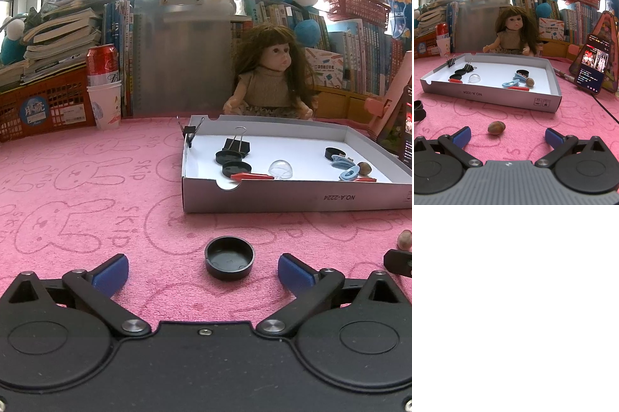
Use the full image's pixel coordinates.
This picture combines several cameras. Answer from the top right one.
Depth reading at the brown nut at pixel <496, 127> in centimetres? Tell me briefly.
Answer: Maybe 15 centimeters.
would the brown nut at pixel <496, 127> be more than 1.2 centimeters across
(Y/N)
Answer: Y.
